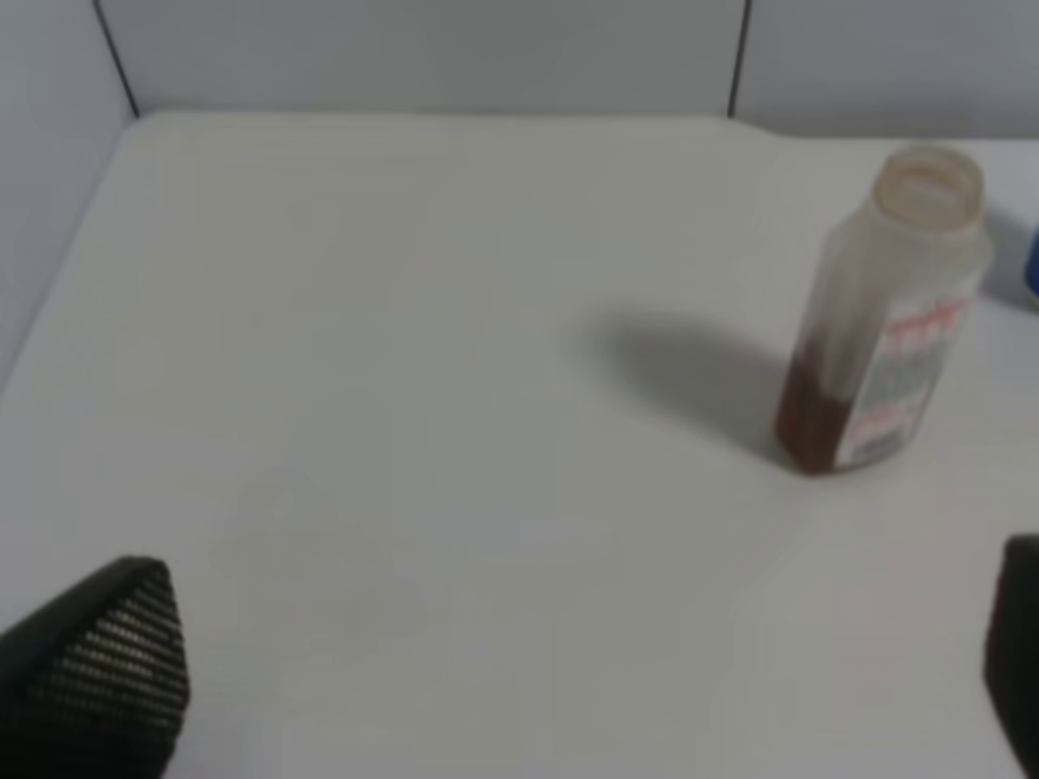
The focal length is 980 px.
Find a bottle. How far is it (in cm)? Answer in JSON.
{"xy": [885, 317], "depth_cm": 36.1}
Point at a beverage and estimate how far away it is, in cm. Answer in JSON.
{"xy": [812, 414], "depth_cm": 41.4}
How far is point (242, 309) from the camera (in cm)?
51.7
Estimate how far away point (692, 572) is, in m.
0.407
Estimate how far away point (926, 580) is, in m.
0.402
